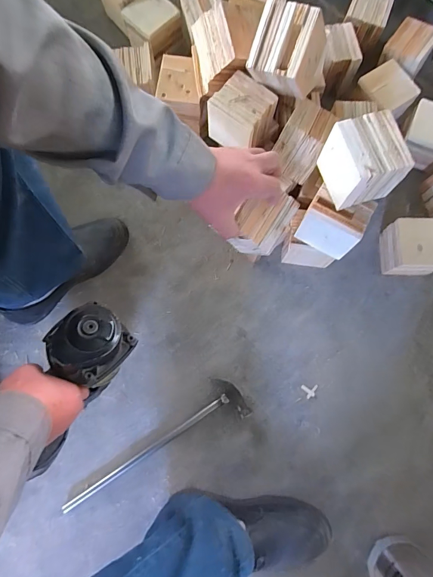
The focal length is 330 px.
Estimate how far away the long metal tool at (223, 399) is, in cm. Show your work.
Edges: (61, 507), (248, 406)
Actual size parallel to the image plane ~ 38.4 cm
Size in pixels = sqrt((248 - 61)**2 + (507 - 406)**2) = 213 px
Distance = focal length * actual size / size in pixels = 330 * 38.4 / 213 = 59.5 cm
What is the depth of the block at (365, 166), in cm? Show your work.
Edges: (321, 176), (406, 143)
Actual size parallel to the image plane ~ 13.5 cm
Size in pixels = sqrt((406 - 321)**2 + (176 - 143)**2) = 91 px
Distance = focal length * actual size / size in pixels = 330 * 13.5 / 91 = 49.0 cm
